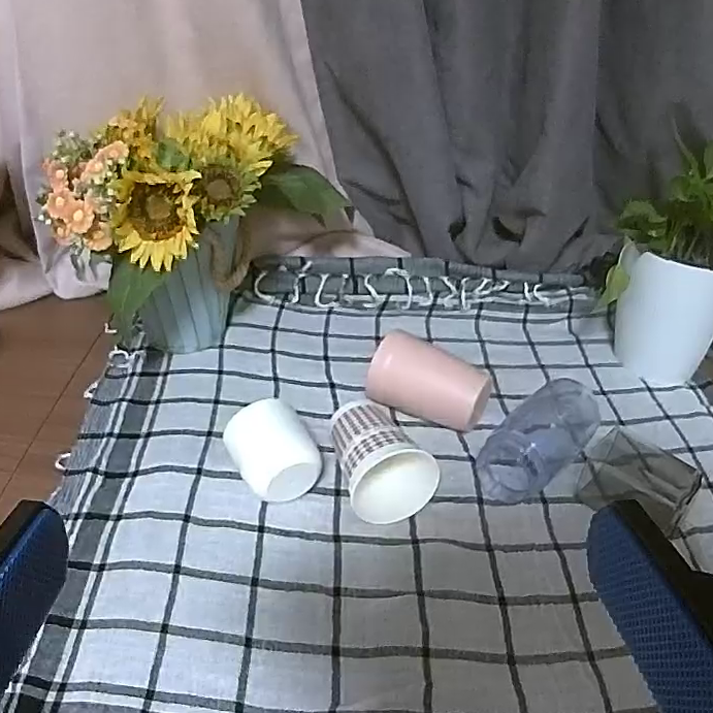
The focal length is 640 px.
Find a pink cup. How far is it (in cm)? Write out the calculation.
Position in the image: (428, 379)
Edges: (372, 358), (484, 408)
Size in pixels = √((484 − 372)² + (408 − 358)²) = 123 px
Actual size ≈ 11.6 cm
Distance = focal length × actual size ÷ size in pixels = 640 × 11.6 ÷ 123 = 60.4 cm
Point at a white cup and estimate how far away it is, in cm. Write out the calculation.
Position in the image: (272, 448)
Edges: (247, 406), (300, 495)
Size in pixels = √((300 − 247)² + (495 − 406)²) = 104 px
Actual size ≈ 8.5 cm
Distance = focal length × actual size ÷ size in pixels = 640 × 8.5 ÷ 104 = 52.3 cm
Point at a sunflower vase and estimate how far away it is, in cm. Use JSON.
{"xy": [180, 242], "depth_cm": 56.0}
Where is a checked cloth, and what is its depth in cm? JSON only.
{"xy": [335, 636], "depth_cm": 39.9}
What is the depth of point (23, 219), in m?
0.824
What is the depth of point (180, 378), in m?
0.672
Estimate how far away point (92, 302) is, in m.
0.832
